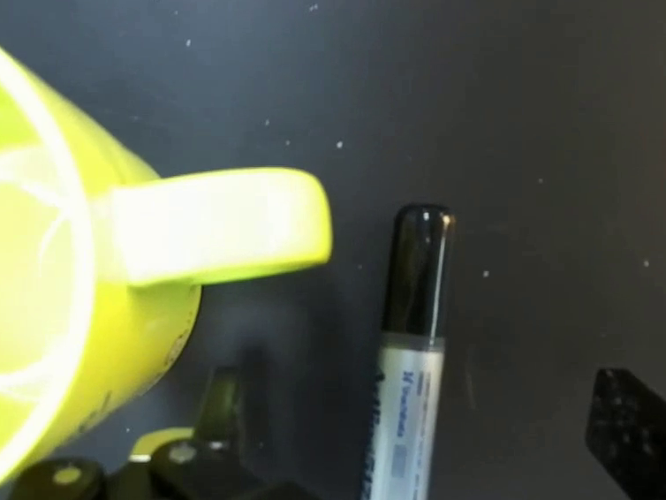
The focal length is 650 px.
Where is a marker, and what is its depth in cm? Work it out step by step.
Location: (412, 353)
Opposite edges: (377, 368), (440, 376)
Span in pixels = sqrt((440 - 377)**2 + (376 - 368)**2) = 64 px
Actual span ~ 1.7 cm
Distance from the camera = focal length * actual span / span in pixels = 650 * 1.7 / 64 = 17.3 cm
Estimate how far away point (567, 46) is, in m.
0.186
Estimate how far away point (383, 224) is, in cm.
18.9
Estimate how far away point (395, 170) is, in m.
0.188
